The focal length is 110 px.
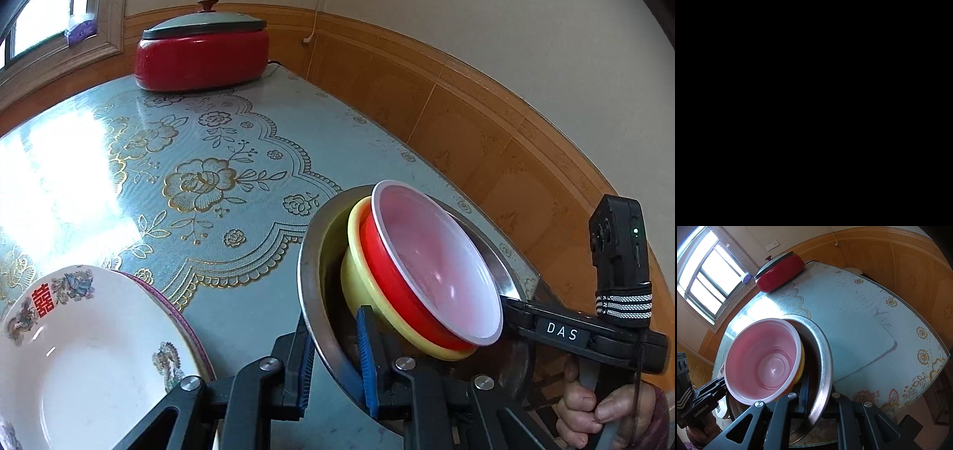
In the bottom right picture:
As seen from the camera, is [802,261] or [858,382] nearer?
[858,382]

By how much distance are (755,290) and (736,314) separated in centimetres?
51.9

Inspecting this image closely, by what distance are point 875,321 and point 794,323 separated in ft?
0.470

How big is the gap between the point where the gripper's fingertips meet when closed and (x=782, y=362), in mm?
52

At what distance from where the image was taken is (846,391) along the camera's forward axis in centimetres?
13.7

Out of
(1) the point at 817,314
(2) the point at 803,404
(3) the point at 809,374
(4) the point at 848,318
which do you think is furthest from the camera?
(1) the point at 817,314

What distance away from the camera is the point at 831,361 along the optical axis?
0.090 meters

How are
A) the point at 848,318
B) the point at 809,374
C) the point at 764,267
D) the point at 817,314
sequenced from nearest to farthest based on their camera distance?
the point at 809,374
the point at 848,318
the point at 817,314
the point at 764,267

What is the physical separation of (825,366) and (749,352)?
5.14 inches

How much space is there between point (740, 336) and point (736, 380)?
0.067 metres

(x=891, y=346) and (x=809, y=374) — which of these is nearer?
(x=809, y=374)

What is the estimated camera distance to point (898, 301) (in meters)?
0.158

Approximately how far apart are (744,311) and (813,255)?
1157mm

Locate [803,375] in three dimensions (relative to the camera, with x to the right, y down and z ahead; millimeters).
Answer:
(-9, 30, 103)

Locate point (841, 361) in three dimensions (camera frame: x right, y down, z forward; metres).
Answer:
(0.045, 0.024, 0.163)

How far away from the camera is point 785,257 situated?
0.394 metres

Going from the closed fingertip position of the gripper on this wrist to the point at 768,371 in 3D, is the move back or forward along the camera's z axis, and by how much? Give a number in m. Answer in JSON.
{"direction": "forward", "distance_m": 0.022}

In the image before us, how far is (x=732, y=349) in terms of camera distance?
4.96 inches

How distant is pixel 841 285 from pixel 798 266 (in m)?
0.360

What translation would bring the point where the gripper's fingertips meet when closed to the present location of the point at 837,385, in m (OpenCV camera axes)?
(0.036, 0.022, 0.017)

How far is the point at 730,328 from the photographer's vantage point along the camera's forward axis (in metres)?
0.650

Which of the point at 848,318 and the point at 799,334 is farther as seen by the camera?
the point at 848,318

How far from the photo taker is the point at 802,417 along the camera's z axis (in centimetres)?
6.6

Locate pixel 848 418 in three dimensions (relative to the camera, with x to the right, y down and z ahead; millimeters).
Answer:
(24, 47, 54)

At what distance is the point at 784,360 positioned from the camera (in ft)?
0.496

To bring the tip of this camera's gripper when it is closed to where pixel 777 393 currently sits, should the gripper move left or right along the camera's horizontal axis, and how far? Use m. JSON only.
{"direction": "left", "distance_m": 0.034}

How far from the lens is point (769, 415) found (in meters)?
0.063
